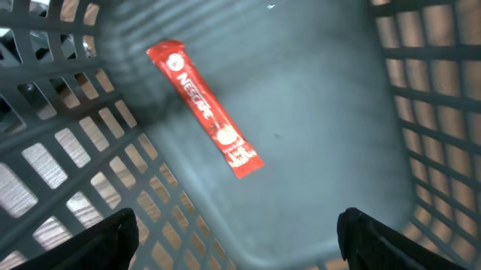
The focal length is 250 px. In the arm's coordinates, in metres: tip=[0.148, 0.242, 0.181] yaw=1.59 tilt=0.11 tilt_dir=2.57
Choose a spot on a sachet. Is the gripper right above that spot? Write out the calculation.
Sachet: pixel (204, 107)
Where the gripper would land: (230, 112)
Offset right in the image ~ -0.025 m
Offset up in the image ~ 0.005 m
Image right, in the arm's axes = (cos(yaw), sin(yaw)) = (cos(1.59), sin(1.59)) = (-0.019, 1.000)
Image up, in the arm's axes = (-sin(yaw), cos(yaw)) = (-1.000, -0.019)
Move = offset right * image right + offset up * image up = -0.025 * (-0.019, 1.000) + 0.005 * (-1.000, -0.019) = (-0.005, -0.025) m
Target = tip + move = (0.148, 0.242) + (-0.005, -0.025) = (0.143, 0.217) m
Distance to move = sqrt((-0.005)**2 + (-0.025)**2) = 0.025 m
Lined up (within 0.02 m)? 0.025 >= 0.02, so no
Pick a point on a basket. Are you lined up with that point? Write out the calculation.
Basket: pixel (61, 150)
Where the gripper would land: (230, 112)
Offset right in the image ~ -0.104 m
Offset up in the image ~ 0.004 m
Image right, in the arm's axes = (cos(yaw), sin(yaw)) = (cos(1.59), sin(1.59)) = (-0.019, 1.000)
Image up, in the arm's axes = (-sin(yaw), cos(yaw)) = (-1.000, -0.019)
Move = offset right * image right + offset up * image up = -0.104 * (-0.019, 1.000) + 0.004 * (-1.000, -0.019) = (-0.002, -0.104) m
Target = tip + move = (0.148, 0.242) + (-0.002, -0.104) = (0.146, 0.138) m
Distance to move = sqrt((-0.002)**2 + (-0.104)**2) = 0.104 m
Lined up (within 0.02 m)? 0.104 >= 0.02, so no
